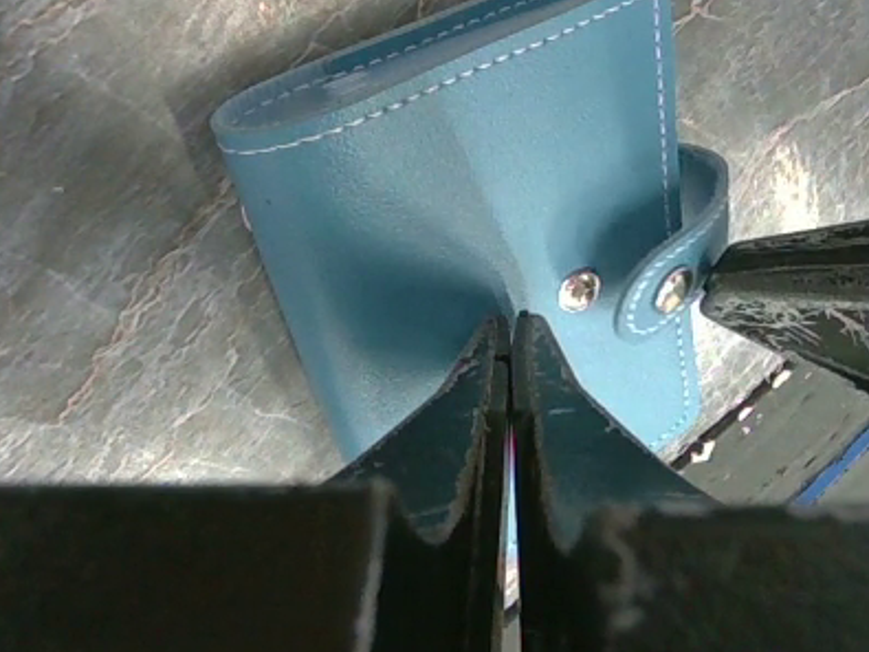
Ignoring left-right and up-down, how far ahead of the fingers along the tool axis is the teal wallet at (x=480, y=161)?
10 millimeters

